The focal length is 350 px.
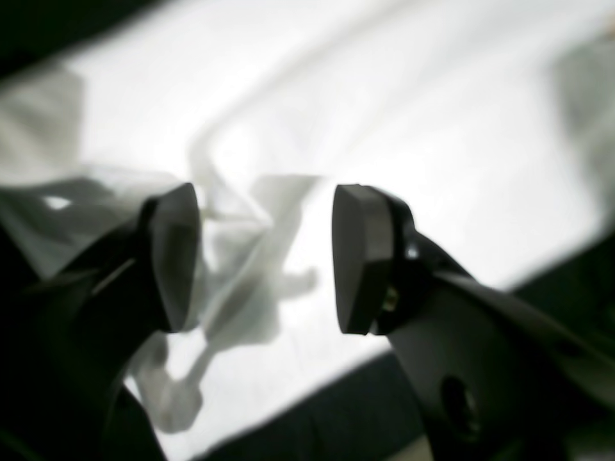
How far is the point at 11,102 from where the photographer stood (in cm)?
10.4

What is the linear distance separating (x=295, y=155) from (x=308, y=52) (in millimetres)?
38

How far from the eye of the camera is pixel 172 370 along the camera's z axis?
13.9cm

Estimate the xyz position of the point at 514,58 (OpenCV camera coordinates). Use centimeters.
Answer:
(8.9, -7.4, 15.9)

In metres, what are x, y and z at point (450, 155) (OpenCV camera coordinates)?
(0.061, -0.033, 0.159)

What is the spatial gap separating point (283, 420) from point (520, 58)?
0.19 m

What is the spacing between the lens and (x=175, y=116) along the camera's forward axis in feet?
0.40

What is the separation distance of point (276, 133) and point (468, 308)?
0.307 ft

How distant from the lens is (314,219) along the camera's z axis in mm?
146

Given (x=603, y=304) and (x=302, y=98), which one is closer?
(x=302, y=98)

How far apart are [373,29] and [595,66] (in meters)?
0.11

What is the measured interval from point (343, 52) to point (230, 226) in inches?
3.13

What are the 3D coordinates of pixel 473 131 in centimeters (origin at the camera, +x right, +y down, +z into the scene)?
(7.2, -4.3, 16.0)

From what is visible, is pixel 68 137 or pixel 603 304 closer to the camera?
pixel 68 137

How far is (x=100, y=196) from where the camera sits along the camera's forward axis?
118mm

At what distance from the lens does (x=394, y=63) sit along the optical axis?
0.468ft

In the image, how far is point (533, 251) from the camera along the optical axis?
0.19 metres

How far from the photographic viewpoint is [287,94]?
13.1 cm

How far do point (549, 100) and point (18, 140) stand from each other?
0.712 ft

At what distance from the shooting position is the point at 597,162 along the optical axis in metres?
0.19

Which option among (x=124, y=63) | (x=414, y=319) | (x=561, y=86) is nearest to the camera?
(x=414, y=319)

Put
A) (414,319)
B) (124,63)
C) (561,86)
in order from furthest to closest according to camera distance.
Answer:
(561,86) → (124,63) → (414,319)
